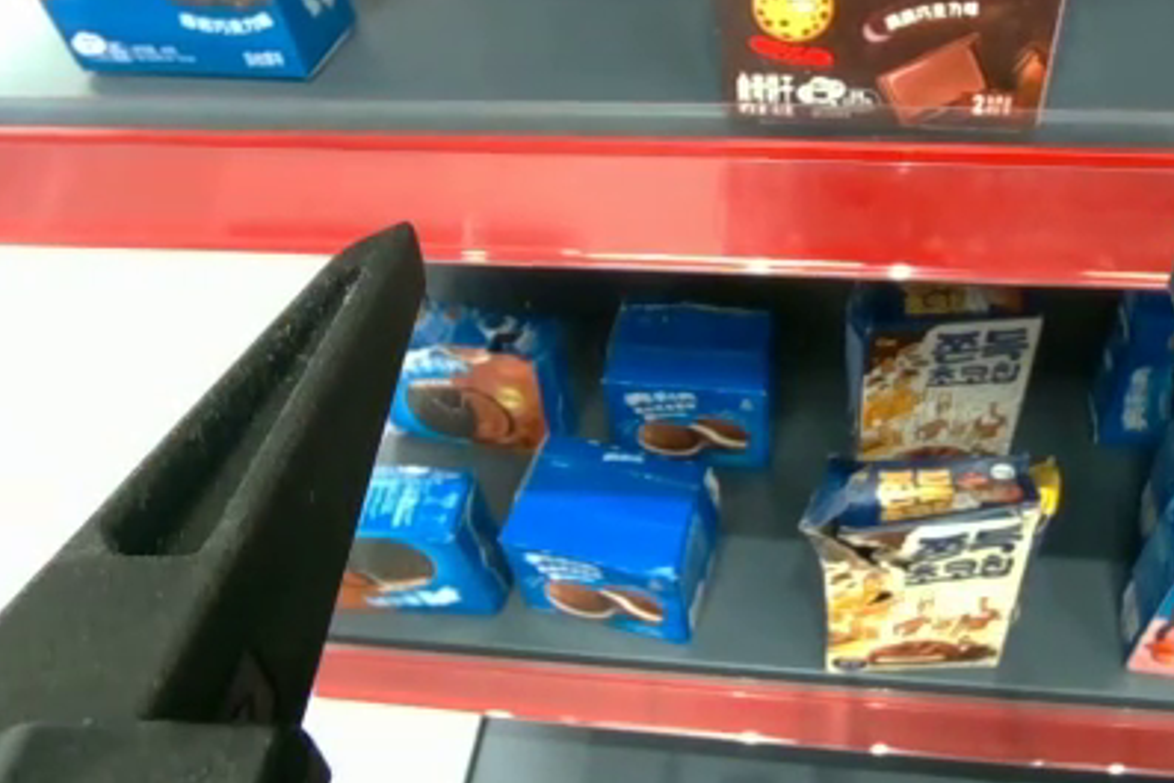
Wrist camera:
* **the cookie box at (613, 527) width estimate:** 11.8 cm
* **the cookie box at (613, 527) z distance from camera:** 54.3 cm
